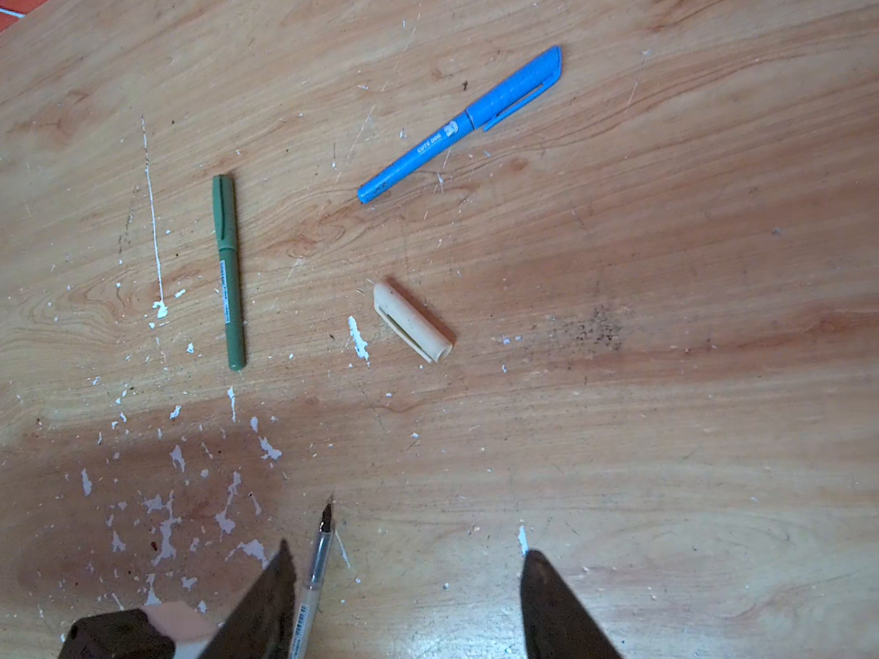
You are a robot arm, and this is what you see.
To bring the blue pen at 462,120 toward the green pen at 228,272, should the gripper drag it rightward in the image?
No

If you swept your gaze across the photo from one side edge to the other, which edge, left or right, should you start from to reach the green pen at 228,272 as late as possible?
Right

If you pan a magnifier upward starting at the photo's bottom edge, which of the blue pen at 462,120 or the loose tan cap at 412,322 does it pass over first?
The loose tan cap

